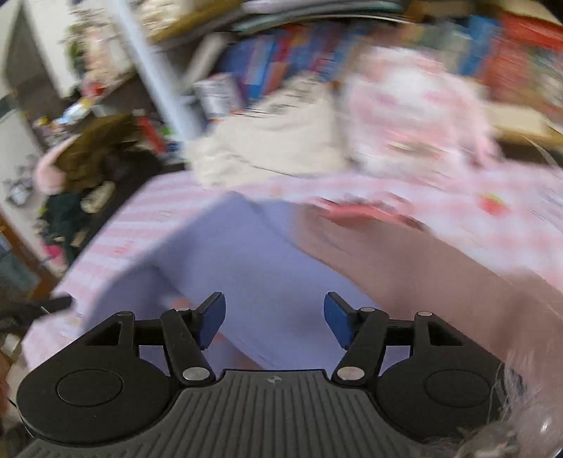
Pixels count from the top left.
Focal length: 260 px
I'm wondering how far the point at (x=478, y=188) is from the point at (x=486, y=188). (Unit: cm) 1.4
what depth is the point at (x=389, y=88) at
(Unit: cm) 24.9
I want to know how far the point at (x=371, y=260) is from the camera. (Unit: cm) 24.0
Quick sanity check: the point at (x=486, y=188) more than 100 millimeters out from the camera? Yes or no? Yes
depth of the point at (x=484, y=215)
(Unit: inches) 9.2
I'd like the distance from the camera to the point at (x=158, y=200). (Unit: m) 0.548
